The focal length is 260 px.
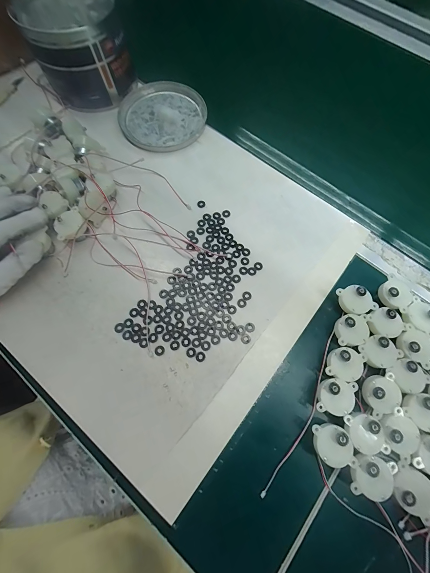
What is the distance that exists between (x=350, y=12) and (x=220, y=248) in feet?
2.00

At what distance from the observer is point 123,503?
276mm

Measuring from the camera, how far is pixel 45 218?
297 millimetres

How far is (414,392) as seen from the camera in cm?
24.5

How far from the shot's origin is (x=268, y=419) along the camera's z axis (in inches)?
10.50

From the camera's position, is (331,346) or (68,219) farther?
(68,219)

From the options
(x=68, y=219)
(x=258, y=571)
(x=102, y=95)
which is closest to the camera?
(x=258, y=571)

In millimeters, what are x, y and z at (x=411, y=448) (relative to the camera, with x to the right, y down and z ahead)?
(179, 145, 234)

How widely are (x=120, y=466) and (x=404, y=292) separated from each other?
13.31 inches

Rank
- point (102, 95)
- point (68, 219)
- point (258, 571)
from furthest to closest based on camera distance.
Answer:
point (102, 95) → point (68, 219) → point (258, 571)

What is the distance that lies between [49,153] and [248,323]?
0.33 meters

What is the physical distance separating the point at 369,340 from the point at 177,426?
0.697ft

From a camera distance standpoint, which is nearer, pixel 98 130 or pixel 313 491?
pixel 313 491

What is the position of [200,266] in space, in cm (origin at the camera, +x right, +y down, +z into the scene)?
(-1.6, -2.7, 31.2)

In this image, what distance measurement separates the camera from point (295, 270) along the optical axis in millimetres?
306

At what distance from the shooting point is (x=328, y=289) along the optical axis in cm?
30.0

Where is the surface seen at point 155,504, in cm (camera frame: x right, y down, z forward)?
(-5.2, 19.3, 25.0)

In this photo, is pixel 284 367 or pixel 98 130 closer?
pixel 284 367

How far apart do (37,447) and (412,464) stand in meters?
0.34

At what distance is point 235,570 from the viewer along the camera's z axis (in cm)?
23.2

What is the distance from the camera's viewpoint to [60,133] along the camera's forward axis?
338mm

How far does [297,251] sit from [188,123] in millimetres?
255

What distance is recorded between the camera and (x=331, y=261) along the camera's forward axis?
310mm
